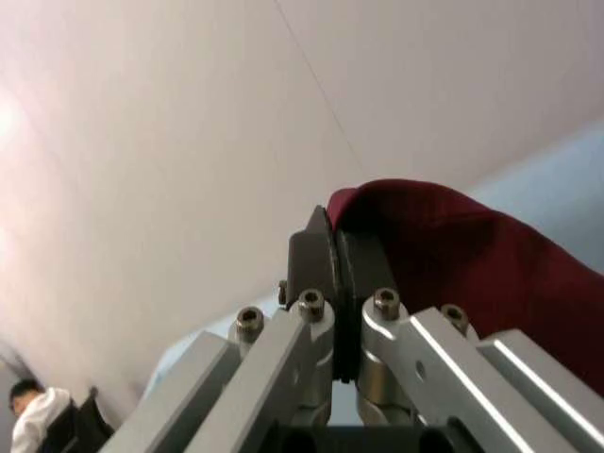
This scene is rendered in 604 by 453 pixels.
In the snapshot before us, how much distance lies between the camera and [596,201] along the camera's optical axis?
33.6 cm

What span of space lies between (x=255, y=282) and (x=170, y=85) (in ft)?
1.632

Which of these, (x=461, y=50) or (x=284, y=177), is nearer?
(x=461, y=50)

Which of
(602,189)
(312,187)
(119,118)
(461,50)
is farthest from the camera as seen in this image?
(119,118)

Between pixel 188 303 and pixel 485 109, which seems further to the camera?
pixel 188 303

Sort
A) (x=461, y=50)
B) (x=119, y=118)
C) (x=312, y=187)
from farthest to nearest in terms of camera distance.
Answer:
(x=119, y=118), (x=312, y=187), (x=461, y=50)

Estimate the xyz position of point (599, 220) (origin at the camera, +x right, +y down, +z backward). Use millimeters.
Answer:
(336, -6, -339)

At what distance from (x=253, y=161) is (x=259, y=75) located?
0.170 meters

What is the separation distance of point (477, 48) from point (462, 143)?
11.6cm

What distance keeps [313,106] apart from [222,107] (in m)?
0.261

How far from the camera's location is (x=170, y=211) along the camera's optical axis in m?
1.071

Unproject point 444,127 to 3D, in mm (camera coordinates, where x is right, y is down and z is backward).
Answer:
(254, -131, -531)

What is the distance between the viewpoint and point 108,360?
2.035 metres

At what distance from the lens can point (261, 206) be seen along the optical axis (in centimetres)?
83.6

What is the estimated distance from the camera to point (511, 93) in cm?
46.5

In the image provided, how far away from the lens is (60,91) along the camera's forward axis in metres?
1.116

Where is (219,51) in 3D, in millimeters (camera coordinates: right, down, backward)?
(-185, -307, -707)

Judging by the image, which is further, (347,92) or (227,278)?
(227,278)

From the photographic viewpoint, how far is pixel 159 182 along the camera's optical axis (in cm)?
103.7

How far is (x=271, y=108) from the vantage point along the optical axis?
27.50 inches

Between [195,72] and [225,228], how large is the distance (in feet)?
1.156

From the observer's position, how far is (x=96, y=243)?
1.496 metres

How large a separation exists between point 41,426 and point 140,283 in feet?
4.720
